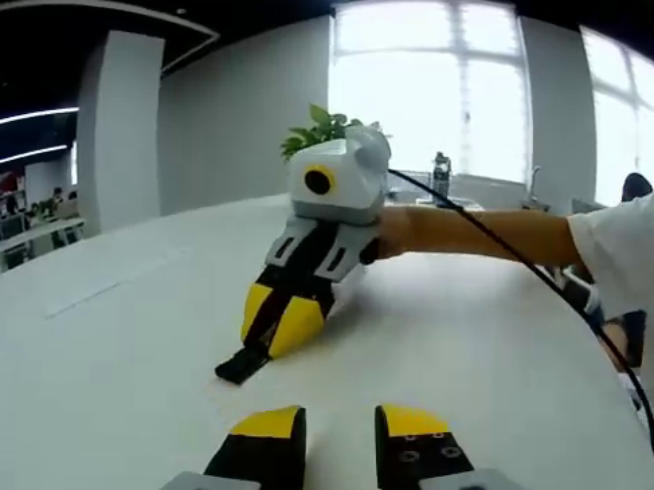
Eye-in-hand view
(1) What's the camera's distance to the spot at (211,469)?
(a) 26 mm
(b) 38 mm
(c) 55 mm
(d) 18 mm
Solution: (c)
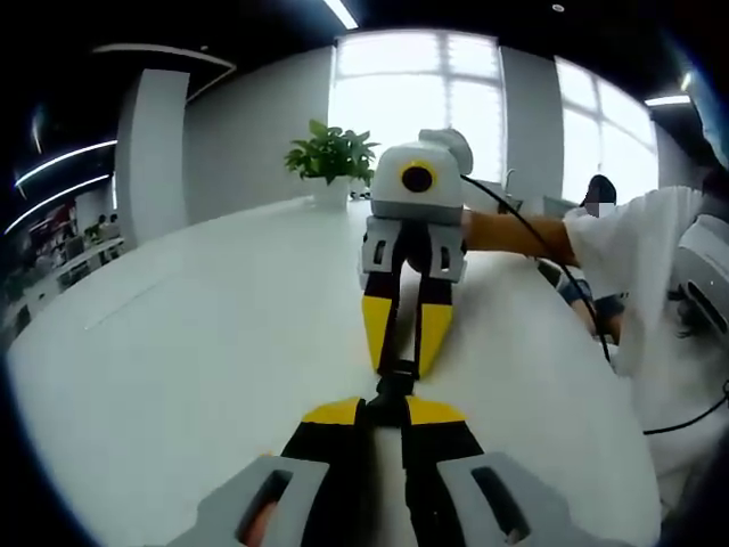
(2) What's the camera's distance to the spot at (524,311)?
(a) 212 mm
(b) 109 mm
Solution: (a)
